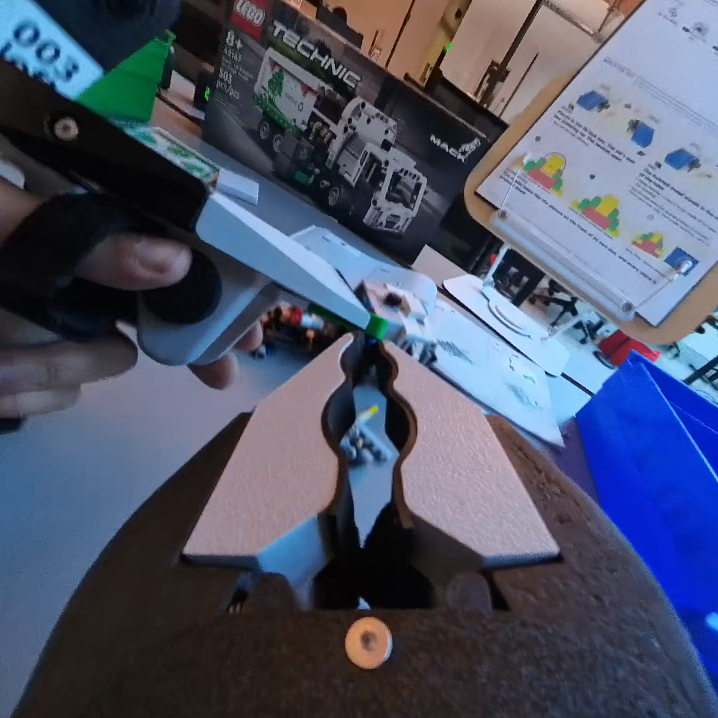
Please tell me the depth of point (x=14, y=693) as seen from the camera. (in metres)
0.122 metres
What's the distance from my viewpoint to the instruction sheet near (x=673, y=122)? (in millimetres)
471 millimetres
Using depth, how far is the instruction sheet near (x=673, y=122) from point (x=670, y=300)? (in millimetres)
224 millimetres
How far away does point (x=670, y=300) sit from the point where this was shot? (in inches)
17.6 inches
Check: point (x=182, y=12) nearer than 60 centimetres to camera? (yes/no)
no
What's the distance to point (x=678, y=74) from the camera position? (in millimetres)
479 millimetres
